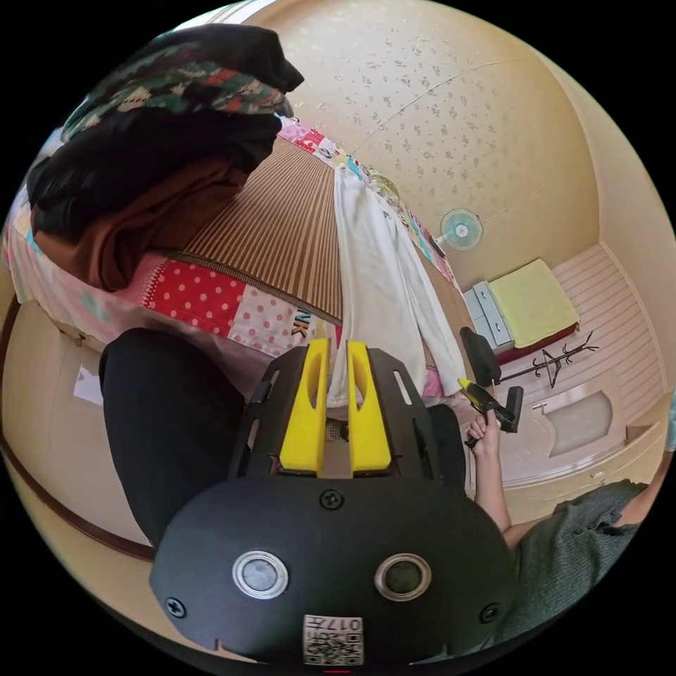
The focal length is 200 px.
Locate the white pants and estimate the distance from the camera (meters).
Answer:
(383, 282), 0.629 meters

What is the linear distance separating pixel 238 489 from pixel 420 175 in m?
2.49

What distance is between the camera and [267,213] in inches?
15.89

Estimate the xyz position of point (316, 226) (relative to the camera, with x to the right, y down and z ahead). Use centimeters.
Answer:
(-7.2, -34.9, 51.9)

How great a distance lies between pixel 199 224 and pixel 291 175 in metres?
0.49

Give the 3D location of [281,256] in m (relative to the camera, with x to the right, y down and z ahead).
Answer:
(-0.126, -0.188, 0.386)

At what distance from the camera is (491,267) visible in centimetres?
243.8

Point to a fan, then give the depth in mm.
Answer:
[460, 228], 1659 mm

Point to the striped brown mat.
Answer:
(282, 224)

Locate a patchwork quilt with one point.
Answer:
[211, 298]

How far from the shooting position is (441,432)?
62.3 cm

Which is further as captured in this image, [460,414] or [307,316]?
[460,414]

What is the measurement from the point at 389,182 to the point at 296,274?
1816 mm

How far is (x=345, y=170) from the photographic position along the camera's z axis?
92.0 cm

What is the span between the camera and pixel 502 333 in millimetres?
2232

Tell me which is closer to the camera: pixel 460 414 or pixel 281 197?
pixel 281 197

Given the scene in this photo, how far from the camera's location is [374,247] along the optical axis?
697 mm

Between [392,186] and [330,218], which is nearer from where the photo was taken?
[330,218]

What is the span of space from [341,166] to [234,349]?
127.1 centimetres

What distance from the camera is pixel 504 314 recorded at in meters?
2.35

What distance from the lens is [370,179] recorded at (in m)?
1.39
